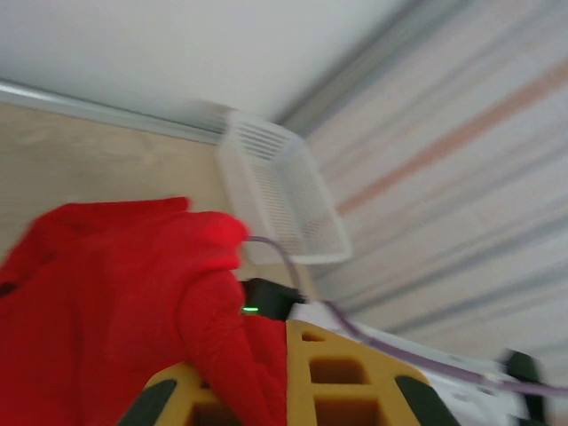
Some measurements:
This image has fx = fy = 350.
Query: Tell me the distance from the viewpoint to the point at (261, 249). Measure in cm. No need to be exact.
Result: 66 cm from the camera.
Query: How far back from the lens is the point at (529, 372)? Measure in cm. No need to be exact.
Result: About 27 cm.
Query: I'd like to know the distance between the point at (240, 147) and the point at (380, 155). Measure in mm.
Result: The distance is about 324 mm.
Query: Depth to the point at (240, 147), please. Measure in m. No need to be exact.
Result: Approximately 0.68 m.
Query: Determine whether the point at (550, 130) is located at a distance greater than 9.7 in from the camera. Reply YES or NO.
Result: YES
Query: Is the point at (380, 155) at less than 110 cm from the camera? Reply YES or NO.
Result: YES
